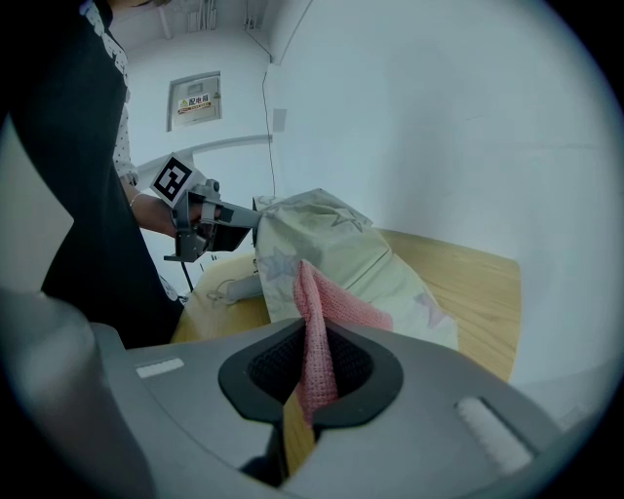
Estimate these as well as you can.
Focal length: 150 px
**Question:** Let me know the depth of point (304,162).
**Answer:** 89.0 cm or so.

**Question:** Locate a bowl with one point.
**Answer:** This image doesn't seem to have a bowl in it.

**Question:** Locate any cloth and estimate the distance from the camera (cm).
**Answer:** (318,326), 8.6 cm

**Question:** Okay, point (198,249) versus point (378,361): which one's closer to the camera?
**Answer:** It's point (378,361).

